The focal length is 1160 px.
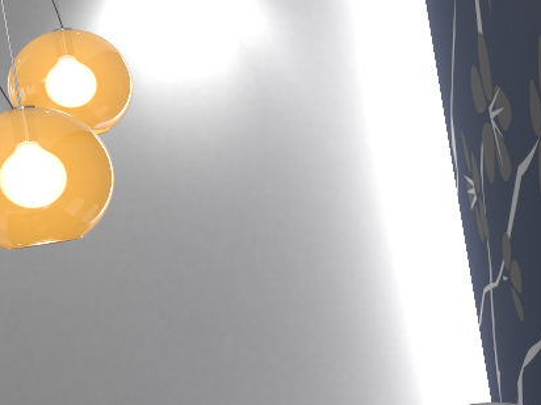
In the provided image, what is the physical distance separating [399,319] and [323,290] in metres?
0.46

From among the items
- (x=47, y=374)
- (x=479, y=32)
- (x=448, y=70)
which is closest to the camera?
(x=479, y=32)

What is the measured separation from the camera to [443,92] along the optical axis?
6193 mm

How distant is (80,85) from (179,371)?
3416mm

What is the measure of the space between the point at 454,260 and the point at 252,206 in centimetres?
118

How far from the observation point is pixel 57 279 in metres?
6.57

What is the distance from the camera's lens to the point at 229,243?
259 inches

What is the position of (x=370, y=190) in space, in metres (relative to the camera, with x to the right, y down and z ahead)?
(0.57, -0.07, 6.58)

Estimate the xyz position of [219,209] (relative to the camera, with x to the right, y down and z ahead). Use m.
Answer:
(-0.28, 0.04, 6.58)

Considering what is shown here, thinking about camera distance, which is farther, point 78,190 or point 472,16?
point 472,16

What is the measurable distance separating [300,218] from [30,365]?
169 centimetres

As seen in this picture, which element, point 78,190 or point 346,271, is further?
point 346,271

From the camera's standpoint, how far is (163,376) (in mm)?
6553

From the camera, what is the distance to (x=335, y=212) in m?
6.58

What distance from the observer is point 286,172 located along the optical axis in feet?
21.6

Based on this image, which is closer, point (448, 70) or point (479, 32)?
point (479, 32)

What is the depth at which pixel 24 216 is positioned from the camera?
257 centimetres

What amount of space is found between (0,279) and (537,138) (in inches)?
137

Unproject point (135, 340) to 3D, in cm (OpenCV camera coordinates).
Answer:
(-74, 77, 656)

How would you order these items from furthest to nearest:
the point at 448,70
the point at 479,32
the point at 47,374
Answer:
1. the point at 47,374
2. the point at 448,70
3. the point at 479,32

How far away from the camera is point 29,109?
2.66 m

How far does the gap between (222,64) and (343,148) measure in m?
0.82

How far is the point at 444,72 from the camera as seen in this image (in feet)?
19.8
